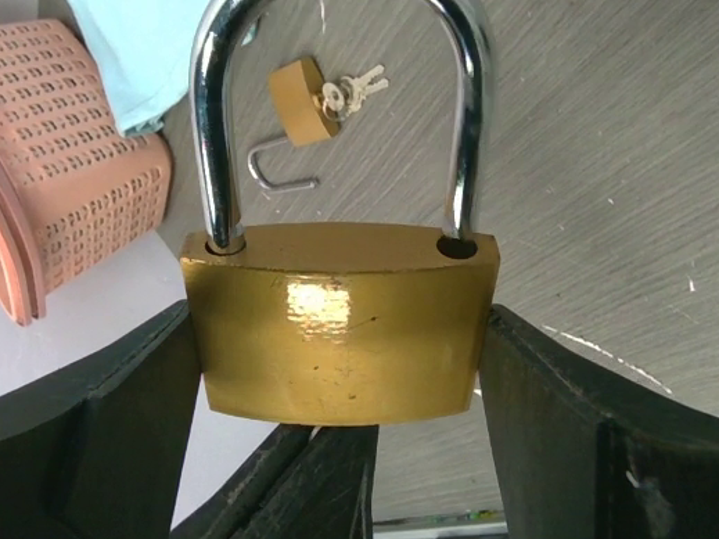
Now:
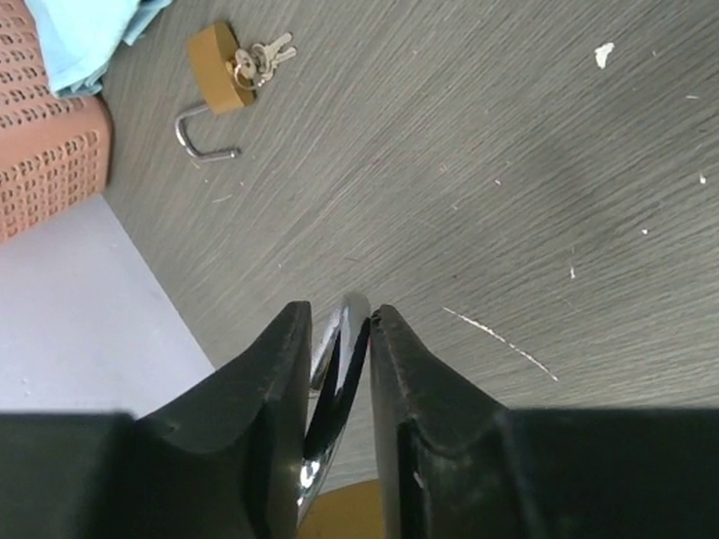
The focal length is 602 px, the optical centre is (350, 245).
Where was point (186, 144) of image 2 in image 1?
[258, 177]
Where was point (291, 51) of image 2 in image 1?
[383, 83]
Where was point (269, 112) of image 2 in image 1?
[354, 142]
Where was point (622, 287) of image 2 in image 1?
out of view
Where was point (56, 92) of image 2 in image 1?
[122, 131]
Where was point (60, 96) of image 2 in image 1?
[126, 135]
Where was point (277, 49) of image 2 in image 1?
[368, 81]
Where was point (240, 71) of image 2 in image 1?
[328, 104]
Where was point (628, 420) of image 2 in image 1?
on the gripper
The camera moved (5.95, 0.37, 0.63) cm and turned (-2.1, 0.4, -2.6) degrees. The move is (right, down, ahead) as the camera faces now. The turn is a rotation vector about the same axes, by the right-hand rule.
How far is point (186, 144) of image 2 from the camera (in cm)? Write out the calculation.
Match in image 1: (258, 177)
Lens distortion: small
Without the rotation = (258, 177) rotated by (2.1, -0.4, 2.6) degrees = (257, 150)
Disparity in x = 257 − 186 = 71 px
Pixels from centre = 257 − 350 = -93 px
Depth = (focal length × move right − pixels from centre × move ahead) ÷ disparity = (602 × 5.95 − (-93) × 0.63) ÷ 71 = (3581.9 − (-58.59)) ÷ 71 = 3640.49 ÷ 71 = 51.3 cm
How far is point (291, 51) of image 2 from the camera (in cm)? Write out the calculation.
Match in image 1: (383, 83)
Lens distortion: small
Without the rotation = (383, 83) rotated by (2.1, -0.4, 2.6) degrees = (387, 61)
Disparity in x = 387 − 291 = 96 px
Pixels from centre = 387 − 350 = 37 px
Depth = (focal length × move right − pixels from centre × move ahead) ÷ disparity = (602 × 5.95 − 37 × 0.63) ÷ 96 = (3581.9 − 23.31) ÷ 96 = 3558.59 ÷ 96 = 37.1 cm
